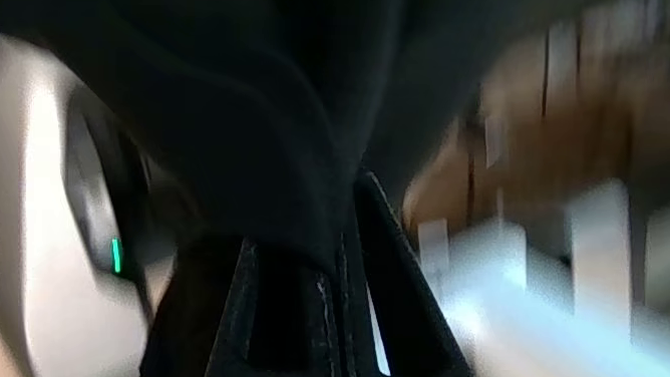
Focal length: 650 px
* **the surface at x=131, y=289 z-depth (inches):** 31.2
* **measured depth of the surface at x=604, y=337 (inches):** 13.9
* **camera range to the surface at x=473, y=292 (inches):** 16.1
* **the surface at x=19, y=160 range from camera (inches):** 24.5
